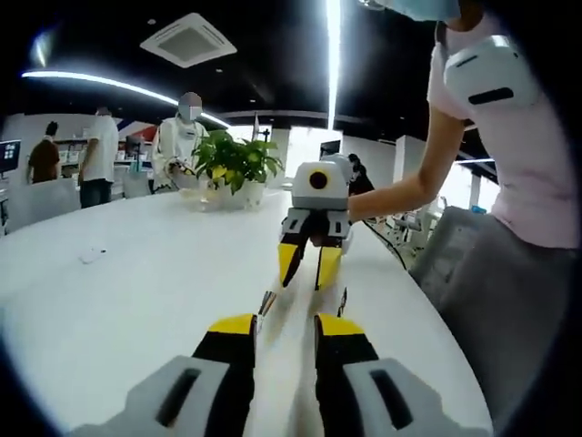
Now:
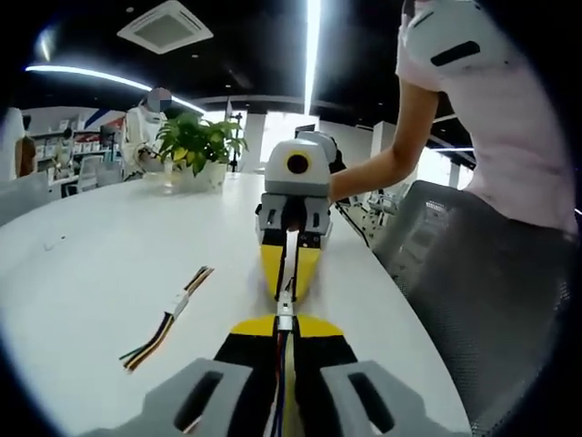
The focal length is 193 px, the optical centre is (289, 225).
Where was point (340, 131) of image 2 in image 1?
[363, 146]
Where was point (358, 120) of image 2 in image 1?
[381, 135]
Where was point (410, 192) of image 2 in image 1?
[442, 218]
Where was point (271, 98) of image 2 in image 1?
[295, 113]
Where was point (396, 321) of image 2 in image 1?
[430, 331]
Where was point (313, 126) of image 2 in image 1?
[337, 142]
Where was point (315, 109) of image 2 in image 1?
[338, 124]
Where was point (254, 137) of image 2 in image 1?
[279, 152]
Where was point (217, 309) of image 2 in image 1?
[288, 326]
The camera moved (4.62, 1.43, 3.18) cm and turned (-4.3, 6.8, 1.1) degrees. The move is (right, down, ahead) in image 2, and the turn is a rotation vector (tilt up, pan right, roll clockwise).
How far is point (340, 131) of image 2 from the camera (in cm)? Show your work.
In image 1: (363, 146)
Lens distortion: too large to triangulate
Estimated depth ≈ 501.3 cm
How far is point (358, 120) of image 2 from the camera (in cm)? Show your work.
In image 1: (381, 135)
Lens distortion: too large to triangulate
Estimated depth ≈ 474.6 cm
